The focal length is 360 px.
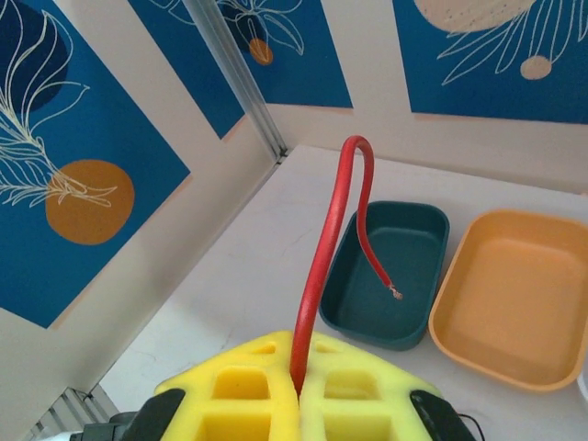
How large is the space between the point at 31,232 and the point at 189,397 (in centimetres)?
68.5

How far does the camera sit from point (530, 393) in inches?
17.25

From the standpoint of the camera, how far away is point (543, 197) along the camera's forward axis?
1.951 ft

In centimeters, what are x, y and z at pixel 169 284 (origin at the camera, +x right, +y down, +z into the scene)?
(-28.7, 14.9, 84.2)

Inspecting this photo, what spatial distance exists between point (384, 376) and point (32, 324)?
2.490ft

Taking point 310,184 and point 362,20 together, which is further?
point 310,184

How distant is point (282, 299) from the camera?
26.12 inches

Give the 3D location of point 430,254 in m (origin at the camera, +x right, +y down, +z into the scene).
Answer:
(0.231, 0.056, 0.603)

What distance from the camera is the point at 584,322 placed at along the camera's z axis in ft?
1.373

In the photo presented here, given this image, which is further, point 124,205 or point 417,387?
point 124,205

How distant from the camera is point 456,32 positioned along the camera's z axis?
1.646ft

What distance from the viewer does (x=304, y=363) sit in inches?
2.84

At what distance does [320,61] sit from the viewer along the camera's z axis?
683 millimetres

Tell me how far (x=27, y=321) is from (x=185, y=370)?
290 millimetres

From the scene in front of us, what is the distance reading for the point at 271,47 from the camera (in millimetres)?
726

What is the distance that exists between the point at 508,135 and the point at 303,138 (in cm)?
46.5

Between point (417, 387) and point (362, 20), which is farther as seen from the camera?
point (362, 20)

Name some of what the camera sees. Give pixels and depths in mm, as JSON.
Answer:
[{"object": "teal tray", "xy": [404, 262], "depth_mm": 613}]
